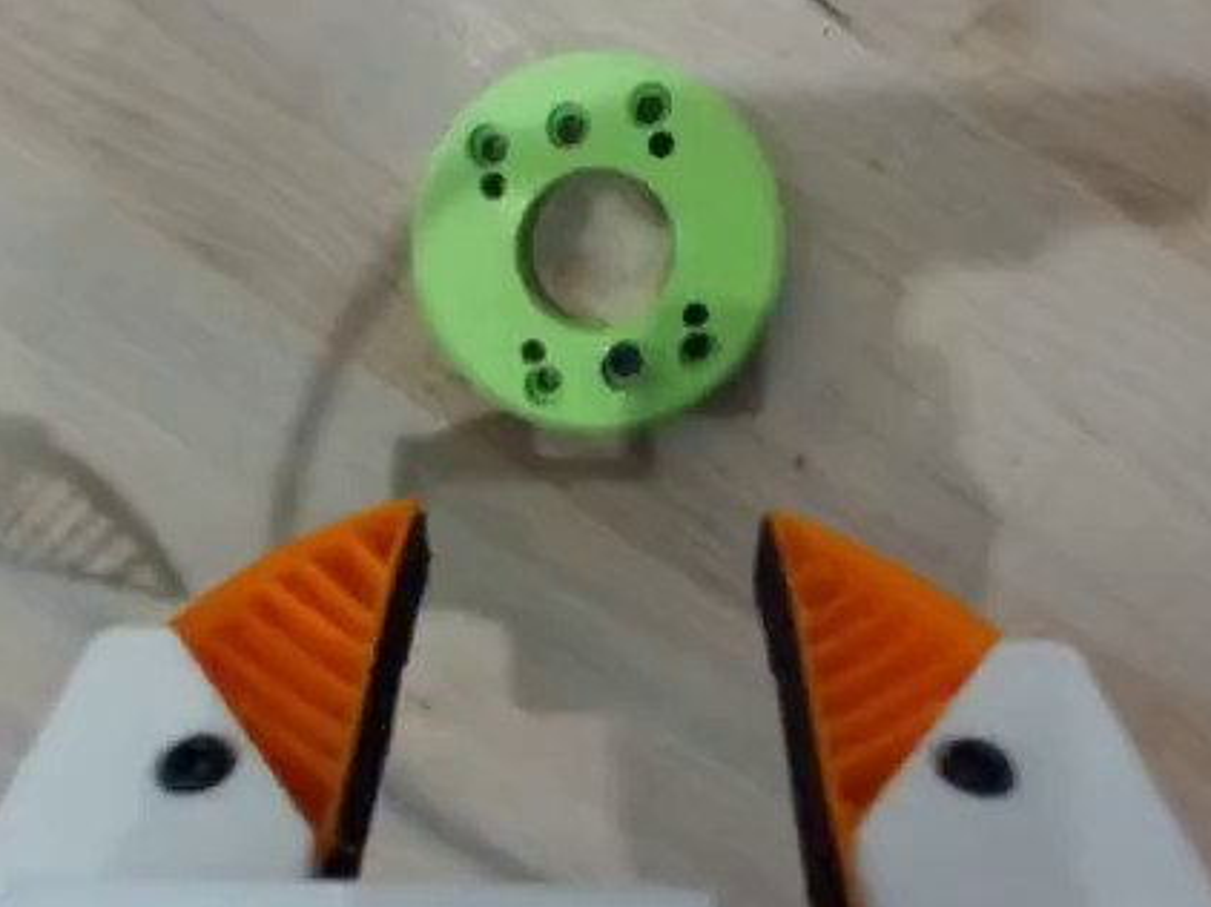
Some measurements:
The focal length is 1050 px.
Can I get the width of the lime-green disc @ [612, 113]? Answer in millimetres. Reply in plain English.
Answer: About 87 mm.
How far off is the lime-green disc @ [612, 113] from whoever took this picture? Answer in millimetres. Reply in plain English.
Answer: Roughly 239 mm.
